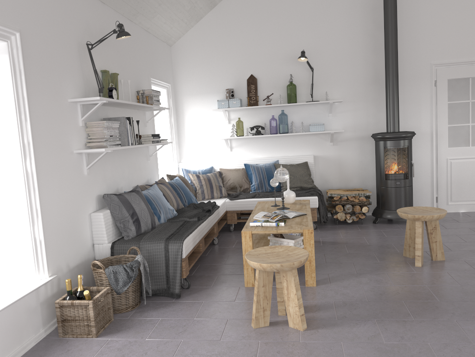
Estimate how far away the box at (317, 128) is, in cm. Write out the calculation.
Edge pixels: (309, 128), (324, 127)
Real size: about 21.3 cm
Apparent size = sqrt((324 - 309)^2 + (128 - 127)^2) = 15 px
Focal length: about 410 px
Depth = focal length * real size / apparent size = 410 * 21.3 / 15 = 582.2 cm
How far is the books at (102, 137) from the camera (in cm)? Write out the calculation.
Edge pixels: (87, 137), (119, 136)
Real size: about 28.8 cm
Apparent size = sqrt((119 - 87)^2 + (137 - 136)^2) = 32 px
Depth = focal length * real size / apparent size = 410 * 28.8 / 32 = 369.0 cm
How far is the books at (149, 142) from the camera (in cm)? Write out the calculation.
Edge pixels: (140, 142), (161, 141)
Real size: about 23.9 cm
Apparent size = sqrt((161 - 140)^2 + (142 - 141)^2) = 21 px
Depth = focal length * real size / apparent size = 410 * 23.9 / 21 = 466.6 cm
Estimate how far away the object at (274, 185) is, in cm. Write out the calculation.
Edge pixels: (273, 176), (275, 207)
Real size: about 33.1 cm
Apparent size = sqrt((275 - 273)^2 + (207 - 176)^2) = 31 px
Depth = focal length * real size / apparent size = 410 * 33.1 / 31 = 437.8 cm
